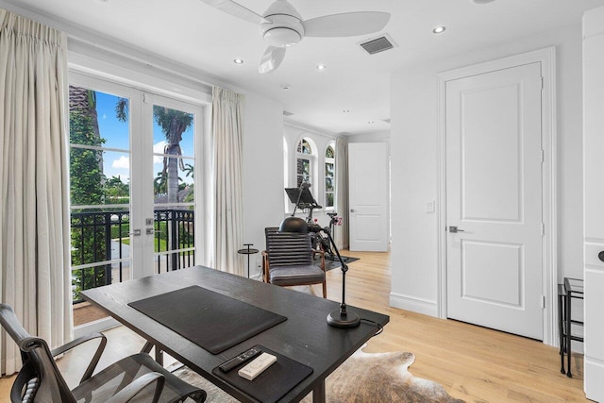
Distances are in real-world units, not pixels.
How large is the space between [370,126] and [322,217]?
2.12 meters

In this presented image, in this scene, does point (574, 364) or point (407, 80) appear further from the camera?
point (407, 80)

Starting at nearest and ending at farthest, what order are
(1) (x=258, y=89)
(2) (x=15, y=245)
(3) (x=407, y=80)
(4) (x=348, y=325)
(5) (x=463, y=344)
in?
(4) (x=348, y=325)
(2) (x=15, y=245)
(5) (x=463, y=344)
(3) (x=407, y=80)
(1) (x=258, y=89)

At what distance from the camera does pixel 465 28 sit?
2.46 metres

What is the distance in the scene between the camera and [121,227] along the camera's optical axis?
294cm

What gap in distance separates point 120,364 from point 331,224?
200 inches

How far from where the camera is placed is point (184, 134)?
345cm

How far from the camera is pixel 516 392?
193 cm

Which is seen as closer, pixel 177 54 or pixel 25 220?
pixel 25 220

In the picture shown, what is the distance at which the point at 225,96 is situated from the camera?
360 centimetres

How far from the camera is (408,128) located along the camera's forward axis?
10.6 ft

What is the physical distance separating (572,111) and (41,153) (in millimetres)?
4075

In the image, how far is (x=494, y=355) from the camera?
2.37m

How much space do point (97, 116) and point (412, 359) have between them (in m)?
3.39

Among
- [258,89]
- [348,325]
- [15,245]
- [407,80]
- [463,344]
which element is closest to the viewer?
[348,325]

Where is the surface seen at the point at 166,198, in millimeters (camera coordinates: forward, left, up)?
(3260, 1463, 31)

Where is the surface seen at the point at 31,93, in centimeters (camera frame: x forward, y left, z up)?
(217, 195, 78)

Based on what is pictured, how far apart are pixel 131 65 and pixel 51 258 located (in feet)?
6.01

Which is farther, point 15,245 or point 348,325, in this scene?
point 15,245

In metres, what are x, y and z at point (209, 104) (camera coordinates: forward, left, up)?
(3.54, 1.09, 1.14)

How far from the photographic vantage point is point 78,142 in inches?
104

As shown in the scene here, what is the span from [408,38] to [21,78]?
2983 mm

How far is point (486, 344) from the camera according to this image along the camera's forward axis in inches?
100
